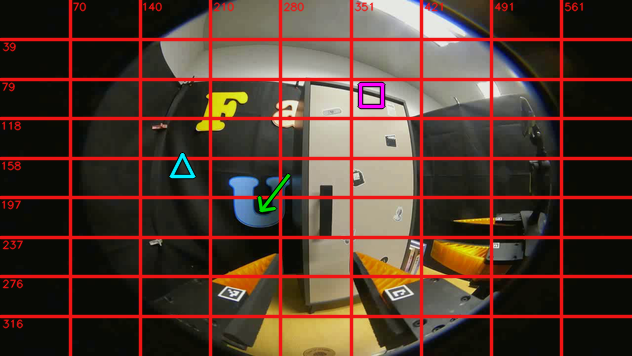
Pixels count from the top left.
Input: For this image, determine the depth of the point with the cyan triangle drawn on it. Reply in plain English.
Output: The point with the cyan triangle drawn on it is at a depth of 0.647m.
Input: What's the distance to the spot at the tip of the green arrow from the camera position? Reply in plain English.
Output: In camera coordinates, the spot at the tip of the green arrow has a depth of 0.799m.
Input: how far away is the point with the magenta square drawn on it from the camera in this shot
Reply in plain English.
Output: The camera is separated from the point with the magenta square drawn on it by 0.435m.
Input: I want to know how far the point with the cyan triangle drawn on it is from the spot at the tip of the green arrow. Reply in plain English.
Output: The actual distance between the point with the cyan triangle drawn on it and the spot at the tip of the green arrow is close to 0.543m.
